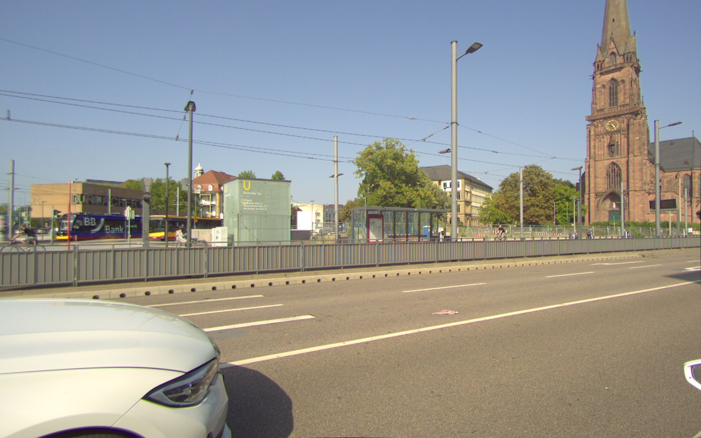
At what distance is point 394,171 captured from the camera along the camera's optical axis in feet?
257

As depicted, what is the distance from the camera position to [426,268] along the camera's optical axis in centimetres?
1324

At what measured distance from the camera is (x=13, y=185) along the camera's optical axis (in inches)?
1228

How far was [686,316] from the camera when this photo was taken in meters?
5.98

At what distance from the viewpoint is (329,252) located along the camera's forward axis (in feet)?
38.9

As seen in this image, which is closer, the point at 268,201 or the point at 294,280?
the point at 294,280

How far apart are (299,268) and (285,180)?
12420 mm

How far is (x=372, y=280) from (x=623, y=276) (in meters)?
7.74

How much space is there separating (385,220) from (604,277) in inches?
663

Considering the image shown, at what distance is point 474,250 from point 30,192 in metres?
64.1

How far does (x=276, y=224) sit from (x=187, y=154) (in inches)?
533

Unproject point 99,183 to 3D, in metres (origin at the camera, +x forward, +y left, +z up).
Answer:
(53.44, 37.74, 5.47)

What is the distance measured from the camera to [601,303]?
270 inches

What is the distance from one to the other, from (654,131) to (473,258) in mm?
20454

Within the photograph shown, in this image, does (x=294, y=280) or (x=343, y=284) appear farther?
(x=294, y=280)

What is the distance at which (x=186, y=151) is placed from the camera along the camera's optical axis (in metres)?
9.84

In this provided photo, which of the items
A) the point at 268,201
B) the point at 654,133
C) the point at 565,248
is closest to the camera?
the point at 565,248

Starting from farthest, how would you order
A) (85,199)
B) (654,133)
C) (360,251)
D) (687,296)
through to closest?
(85,199), (654,133), (360,251), (687,296)

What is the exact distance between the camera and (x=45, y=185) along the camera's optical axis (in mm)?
51639

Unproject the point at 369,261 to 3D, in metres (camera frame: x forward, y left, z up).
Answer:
(13.12, -0.60, -1.39)

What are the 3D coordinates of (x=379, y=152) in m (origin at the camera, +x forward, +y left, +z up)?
(76.44, -5.57, 14.05)

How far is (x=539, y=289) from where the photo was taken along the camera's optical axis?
8.44 metres
